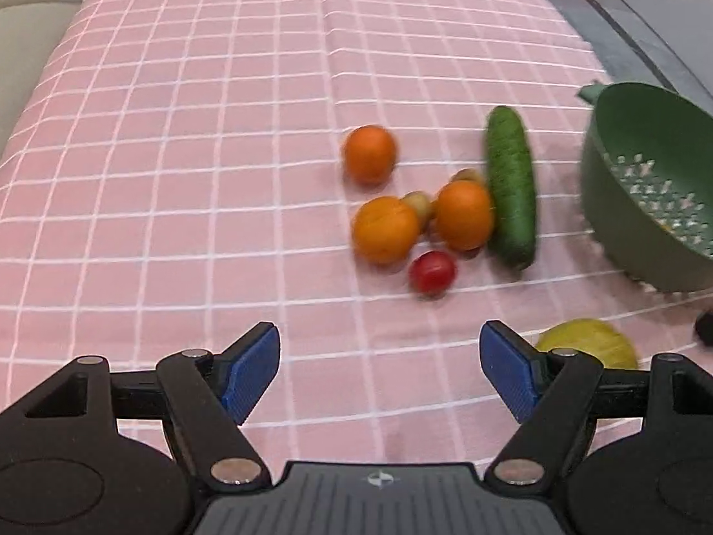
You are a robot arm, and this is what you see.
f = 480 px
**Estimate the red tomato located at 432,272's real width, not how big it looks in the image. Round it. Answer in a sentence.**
Width-wise, the red tomato located at 432,272 comes in at 3 cm.

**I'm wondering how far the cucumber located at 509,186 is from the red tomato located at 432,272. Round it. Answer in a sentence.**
The actual distance between the red tomato located at 432,272 and the cucumber located at 509,186 is close to 9 cm.

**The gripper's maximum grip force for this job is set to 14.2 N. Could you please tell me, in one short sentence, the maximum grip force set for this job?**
The maximum grip force is set to 14.2 N.

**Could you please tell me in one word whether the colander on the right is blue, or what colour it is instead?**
Green

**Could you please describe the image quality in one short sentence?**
The image is evenly lit but slightly soft and grainy.

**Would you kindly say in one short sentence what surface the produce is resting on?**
The produce is resting on a pink cloth with a white grid pattern.

